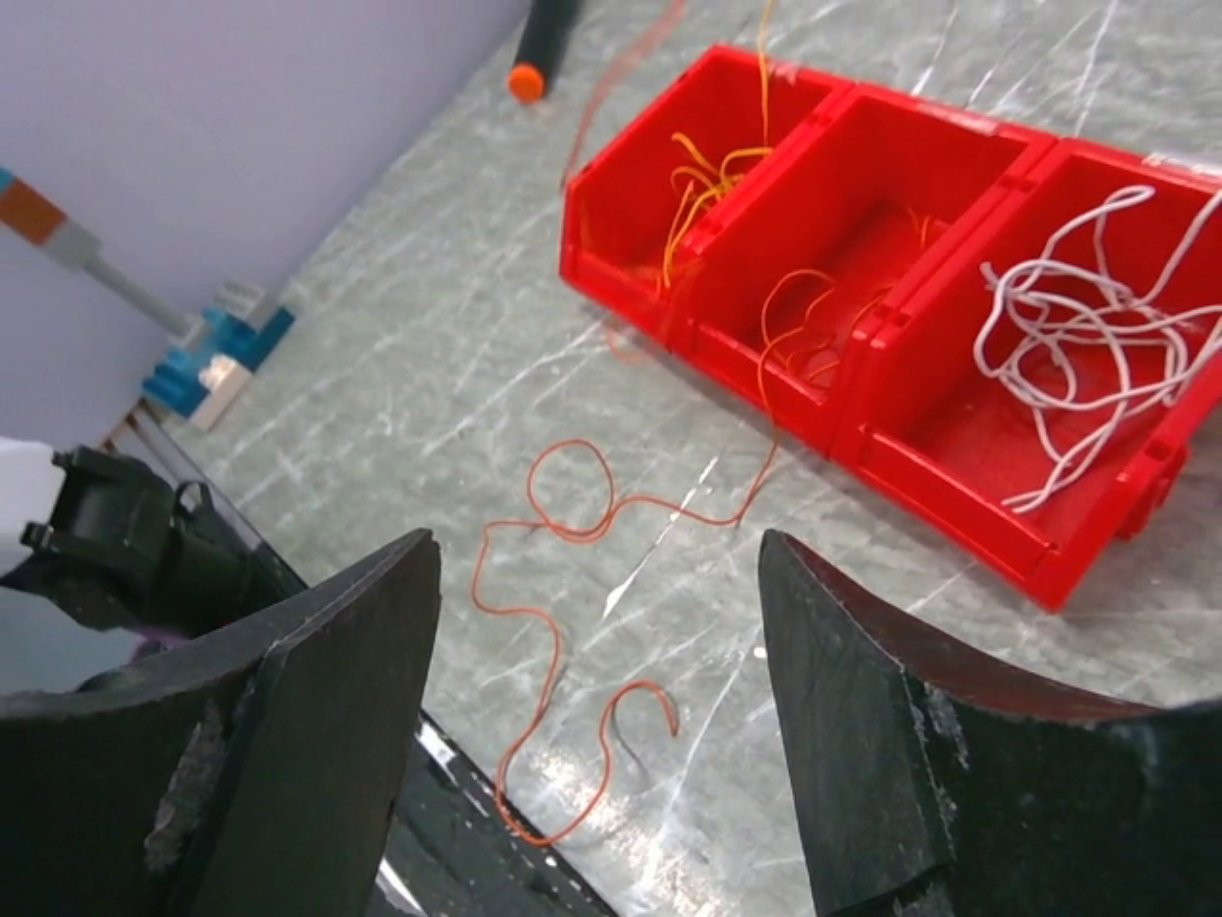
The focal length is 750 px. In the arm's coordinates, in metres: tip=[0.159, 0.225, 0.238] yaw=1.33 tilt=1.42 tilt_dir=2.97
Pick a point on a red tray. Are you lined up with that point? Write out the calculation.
Red tray: pixel (884, 190)
Spot straight below the gripper: (832, 742)
Gap right in the picture ≈ 0.075 m
Gap up in the picture ≈ 0.314 m
Picture right, in the arm's axes = (cos(yaw), sin(yaw)) = (cos(1.33), sin(1.33)) = (0.238, 0.971)
Picture up, in the arm's axes = (-sin(yaw), cos(yaw)) = (-0.971, 0.238)
Move = gap right * picture right + gap up * picture up = 0.075 * (0.238, 0.971) + 0.314 * (-0.971, 0.238) = (-0.287, 0.148) m
New position = tip + move = (0.159, 0.225) + (-0.287, 0.148) = (-0.128, 0.373) m
Length of the move = sqrt((-0.287)^2 + 0.148^2) = 0.323 m
Lined up (within 0.02 m)? 0.323 >= 0.02, so no
